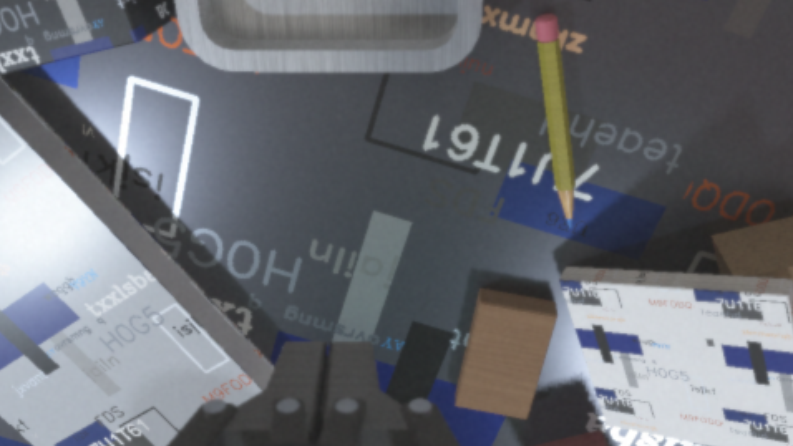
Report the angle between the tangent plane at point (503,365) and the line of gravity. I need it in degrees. roughly 90 degrees
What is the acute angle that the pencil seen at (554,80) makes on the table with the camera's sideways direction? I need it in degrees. roughly 79 degrees
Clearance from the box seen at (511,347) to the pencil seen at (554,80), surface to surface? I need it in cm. roughly 4 cm
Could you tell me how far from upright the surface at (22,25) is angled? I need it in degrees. roughly 90 degrees
